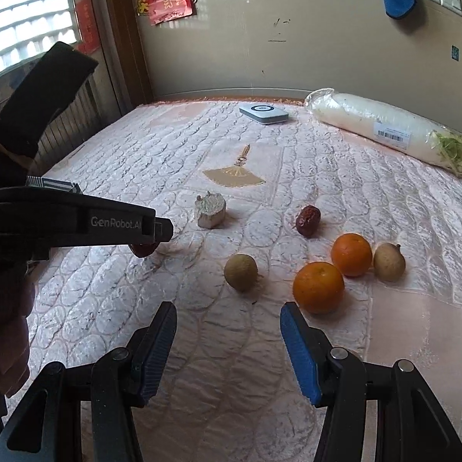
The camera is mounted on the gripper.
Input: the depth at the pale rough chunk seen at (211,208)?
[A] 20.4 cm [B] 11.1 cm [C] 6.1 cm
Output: A
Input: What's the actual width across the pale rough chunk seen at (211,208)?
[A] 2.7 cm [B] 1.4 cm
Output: A
